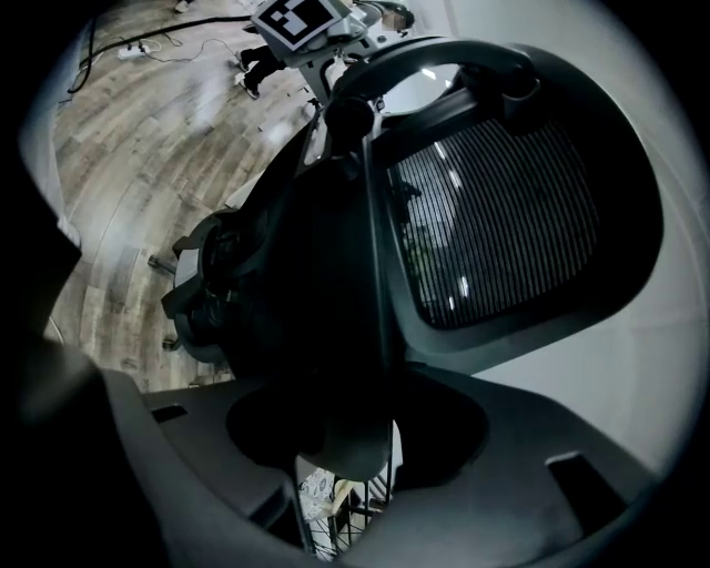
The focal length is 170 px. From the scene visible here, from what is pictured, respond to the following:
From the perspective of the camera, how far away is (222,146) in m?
0.79

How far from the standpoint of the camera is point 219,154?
0.78 meters
